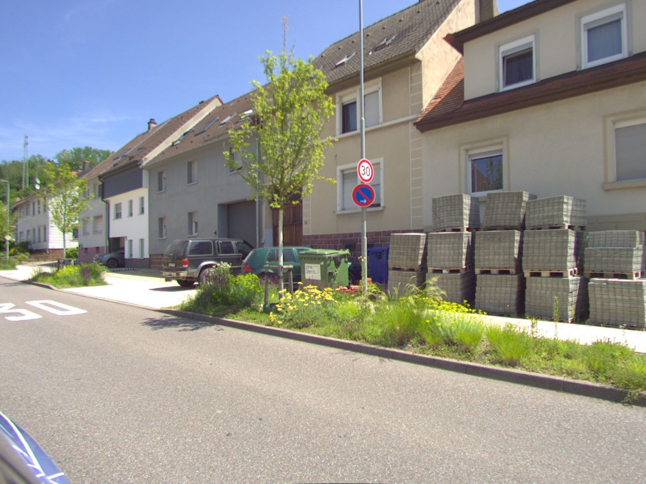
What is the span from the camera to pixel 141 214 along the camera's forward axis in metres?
28.0

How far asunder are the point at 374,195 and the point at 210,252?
722 centimetres

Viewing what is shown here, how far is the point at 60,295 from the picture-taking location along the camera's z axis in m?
14.6

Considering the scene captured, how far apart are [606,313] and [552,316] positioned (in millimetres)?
1491

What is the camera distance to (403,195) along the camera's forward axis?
1323 cm

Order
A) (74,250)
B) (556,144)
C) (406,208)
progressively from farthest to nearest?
(74,250) → (406,208) → (556,144)

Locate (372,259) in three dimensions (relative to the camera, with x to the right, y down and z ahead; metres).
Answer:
(1.73, 0.61, 14.00)

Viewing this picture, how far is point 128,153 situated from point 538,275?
33.8 metres

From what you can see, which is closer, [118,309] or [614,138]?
[614,138]

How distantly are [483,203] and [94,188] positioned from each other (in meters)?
33.4

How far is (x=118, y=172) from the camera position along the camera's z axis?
29000 millimetres

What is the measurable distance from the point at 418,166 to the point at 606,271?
652cm

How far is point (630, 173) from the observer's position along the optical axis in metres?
9.10

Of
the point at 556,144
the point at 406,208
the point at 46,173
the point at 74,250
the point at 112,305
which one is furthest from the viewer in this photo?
the point at 74,250

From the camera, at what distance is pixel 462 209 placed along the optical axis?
9.30m

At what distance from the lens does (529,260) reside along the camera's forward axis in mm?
7623

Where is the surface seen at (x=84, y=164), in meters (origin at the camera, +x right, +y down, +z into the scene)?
(-28.01, -8.93, 48.95)

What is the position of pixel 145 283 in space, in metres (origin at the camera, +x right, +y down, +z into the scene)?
(-8.02, 1.82, 18.66)

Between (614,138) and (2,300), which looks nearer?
(614,138)

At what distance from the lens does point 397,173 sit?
13.4 metres

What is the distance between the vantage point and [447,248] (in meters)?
8.73

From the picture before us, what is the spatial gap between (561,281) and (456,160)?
18.3 feet

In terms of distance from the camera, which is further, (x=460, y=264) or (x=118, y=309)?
(x=118, y=309)
